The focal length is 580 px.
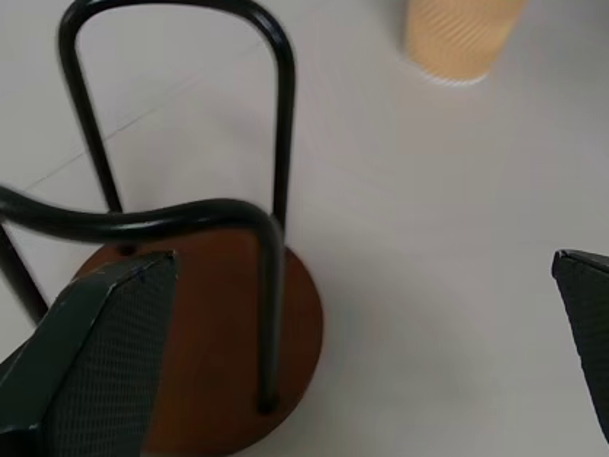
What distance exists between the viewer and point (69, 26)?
16.0cm

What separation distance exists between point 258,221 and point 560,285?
5.9cm

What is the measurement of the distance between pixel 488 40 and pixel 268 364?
0.236 m

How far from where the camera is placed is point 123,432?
0.077 meters

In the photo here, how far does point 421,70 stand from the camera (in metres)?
0.372

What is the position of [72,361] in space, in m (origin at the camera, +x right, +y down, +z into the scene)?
(-0.026, 0.015, 0.065)

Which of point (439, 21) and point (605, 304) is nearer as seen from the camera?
point (605, 304)

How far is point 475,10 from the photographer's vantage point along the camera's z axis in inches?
11.96

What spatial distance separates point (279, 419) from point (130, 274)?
0.443ft

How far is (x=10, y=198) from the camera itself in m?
0.107

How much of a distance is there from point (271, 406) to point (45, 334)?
14.4cm

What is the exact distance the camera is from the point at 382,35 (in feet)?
1.277

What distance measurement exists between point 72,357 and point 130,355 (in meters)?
0.015

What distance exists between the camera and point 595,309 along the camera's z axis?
0.092 metres

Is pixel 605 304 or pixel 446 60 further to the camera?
pixel 446 60

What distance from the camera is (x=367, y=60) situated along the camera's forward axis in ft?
1.227

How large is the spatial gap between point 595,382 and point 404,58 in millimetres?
318

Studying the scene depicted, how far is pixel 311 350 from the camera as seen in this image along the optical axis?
0.718ft

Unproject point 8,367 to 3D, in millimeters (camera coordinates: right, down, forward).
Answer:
(-34, 16, 66)

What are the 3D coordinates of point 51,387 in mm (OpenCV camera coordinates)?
(-27, 17, 62)
